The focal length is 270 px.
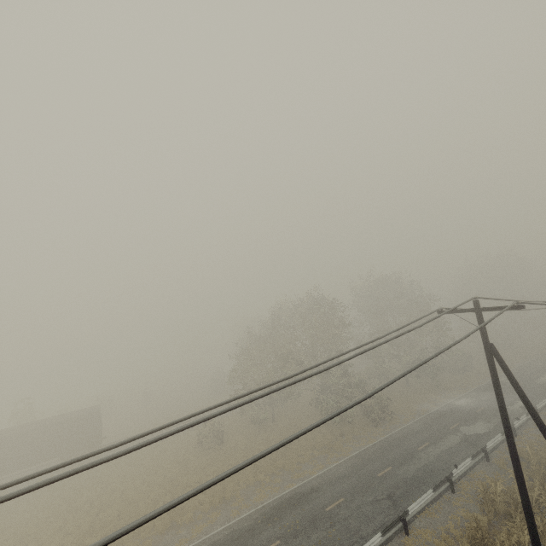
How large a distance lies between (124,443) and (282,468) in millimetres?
23235

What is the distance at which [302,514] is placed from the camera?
17406 millimetres

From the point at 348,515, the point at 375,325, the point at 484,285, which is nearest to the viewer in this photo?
the point at 348,515

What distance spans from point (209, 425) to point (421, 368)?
27051 mm

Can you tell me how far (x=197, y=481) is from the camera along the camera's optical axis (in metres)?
23.5

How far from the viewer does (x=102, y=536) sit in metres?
18.5

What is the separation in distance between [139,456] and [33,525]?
30.8 ft

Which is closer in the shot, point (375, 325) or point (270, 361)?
point (270, 361)

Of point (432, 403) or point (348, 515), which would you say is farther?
point (432, 403)

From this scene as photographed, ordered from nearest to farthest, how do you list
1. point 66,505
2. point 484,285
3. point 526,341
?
point 66,505 < point 484,285 < point 526,341

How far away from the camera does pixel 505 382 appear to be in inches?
1375

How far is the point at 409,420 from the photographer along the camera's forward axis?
2894 cm

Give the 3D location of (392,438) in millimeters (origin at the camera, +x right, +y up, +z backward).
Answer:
(11001, -15338, -25234)

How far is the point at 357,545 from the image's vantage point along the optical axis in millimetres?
14609

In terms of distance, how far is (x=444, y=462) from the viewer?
20.5 m

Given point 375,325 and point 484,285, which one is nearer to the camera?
point 375,325

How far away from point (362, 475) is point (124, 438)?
29.8 metres

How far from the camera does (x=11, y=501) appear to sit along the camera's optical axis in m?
24.3

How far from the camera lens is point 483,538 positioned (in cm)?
1295
